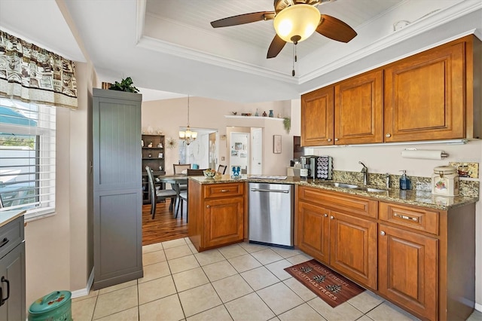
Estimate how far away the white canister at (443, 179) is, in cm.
173.3
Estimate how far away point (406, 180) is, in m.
2.117
